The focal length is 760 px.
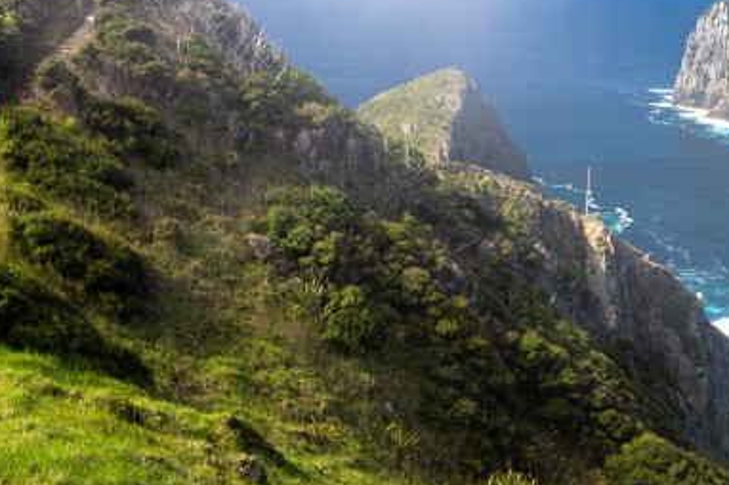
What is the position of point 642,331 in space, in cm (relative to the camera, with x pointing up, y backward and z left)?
(-564, -4939, -1804)

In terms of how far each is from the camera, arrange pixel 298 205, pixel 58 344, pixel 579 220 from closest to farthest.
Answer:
pixel 58 344 < pixel 298 205 < pixel 579 220

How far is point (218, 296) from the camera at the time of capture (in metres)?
23.8

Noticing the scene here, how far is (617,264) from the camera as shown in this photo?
51146 mm

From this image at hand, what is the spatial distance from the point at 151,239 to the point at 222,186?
20.6 ft

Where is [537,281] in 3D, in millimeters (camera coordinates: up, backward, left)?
(-2142, -43628, -9930)

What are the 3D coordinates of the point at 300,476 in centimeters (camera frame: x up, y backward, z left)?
(-499, -1757, 132)

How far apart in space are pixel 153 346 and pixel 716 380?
39506 mm

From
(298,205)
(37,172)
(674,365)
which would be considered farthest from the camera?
(674,365)

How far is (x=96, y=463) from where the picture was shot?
1273cm

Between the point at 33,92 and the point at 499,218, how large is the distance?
95.1 feet

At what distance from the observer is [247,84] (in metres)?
40.0

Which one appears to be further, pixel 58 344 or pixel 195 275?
pixel 195 275

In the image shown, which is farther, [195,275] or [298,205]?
[298,205]

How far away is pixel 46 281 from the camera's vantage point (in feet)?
64.9

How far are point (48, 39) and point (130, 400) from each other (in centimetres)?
2984

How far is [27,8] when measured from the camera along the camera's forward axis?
41213 millimetres

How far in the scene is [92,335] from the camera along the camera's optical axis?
1801cm

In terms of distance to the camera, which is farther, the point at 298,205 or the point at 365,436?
the point at 298,205

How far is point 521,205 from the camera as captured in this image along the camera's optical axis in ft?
186

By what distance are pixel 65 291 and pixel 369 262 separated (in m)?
12.3

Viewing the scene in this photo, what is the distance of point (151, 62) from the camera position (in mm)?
36058

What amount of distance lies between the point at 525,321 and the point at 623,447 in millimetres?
8381
